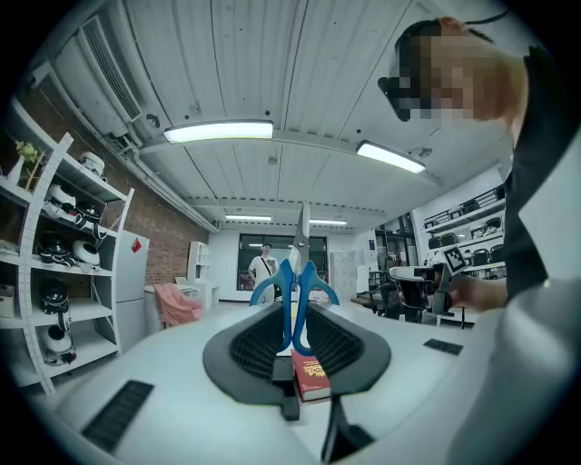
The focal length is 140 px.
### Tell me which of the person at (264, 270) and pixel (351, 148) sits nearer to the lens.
Should be pixel (351, 148).

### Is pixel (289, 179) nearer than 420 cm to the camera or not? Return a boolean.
True

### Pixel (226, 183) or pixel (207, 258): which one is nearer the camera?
Pixel (226, 183), I think.

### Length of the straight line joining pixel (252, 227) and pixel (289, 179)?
They're about 318 cm apart.

